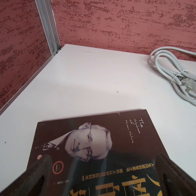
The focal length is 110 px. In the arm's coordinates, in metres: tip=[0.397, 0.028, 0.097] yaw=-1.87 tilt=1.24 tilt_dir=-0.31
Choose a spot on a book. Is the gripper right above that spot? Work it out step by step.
Book: pixel (100, 135)
Where the gripper would land: (100, 177)
Gap right in the image: about -0.002 m
Gap up in the image: about 0.057 m
Image right, in the arm's axes = (cos(yaw), sin(yaw)) = (cos(-1.87), sin(-1.87)) = (-0.295, -0.956)
Image up, in the arm's axes = (-sin(yaw), cos(yaw)) = (0.956, -0.295)
Move = gap right * image right + gap up * image up = -0.002 * (-0.295, -0.956) + 0.057 * (0.956, -0.295) = (0.055, -0.015) m
New position = tip + move = (0.397, 0.028) + (0.055, -0.015) = (0.452, 0.013) m
Distance to move = sqrt(0.055^2 + (-0.015)^2) = 0.057 m
Lined up (within 0.02 m)? 0.057 >= 0.02, so no
